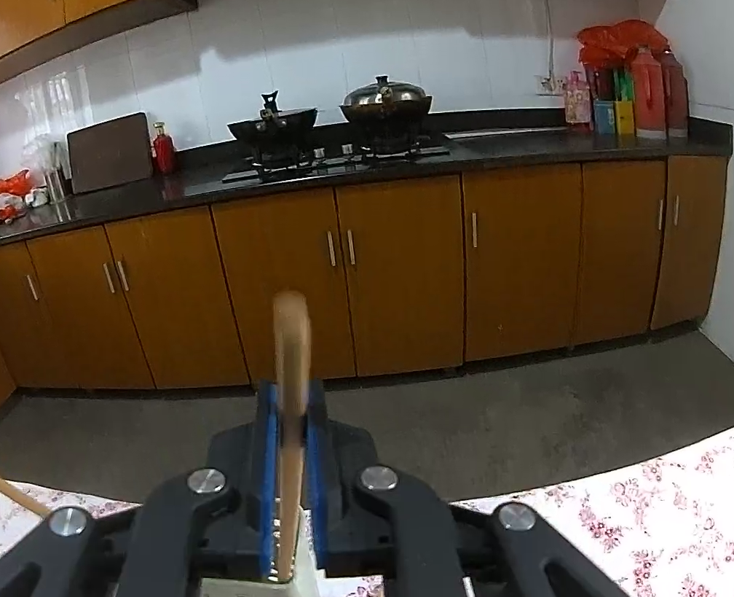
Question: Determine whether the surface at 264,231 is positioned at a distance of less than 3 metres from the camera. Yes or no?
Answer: Yes.

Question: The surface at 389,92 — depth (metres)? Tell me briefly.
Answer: Maybe 1.3 metres.

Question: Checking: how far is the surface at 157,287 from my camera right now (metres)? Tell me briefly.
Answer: Somewhere near 1.3 metres.

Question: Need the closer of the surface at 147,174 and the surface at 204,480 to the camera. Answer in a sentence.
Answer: Pretty sure it's the surface at 204,480.

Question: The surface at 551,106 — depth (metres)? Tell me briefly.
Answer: Roughly 1.7 metres.

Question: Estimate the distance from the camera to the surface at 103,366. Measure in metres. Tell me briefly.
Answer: Somewhere near 1.5 metres.

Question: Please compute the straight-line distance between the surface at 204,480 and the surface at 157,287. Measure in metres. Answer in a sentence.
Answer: It's about 1.4 metres.

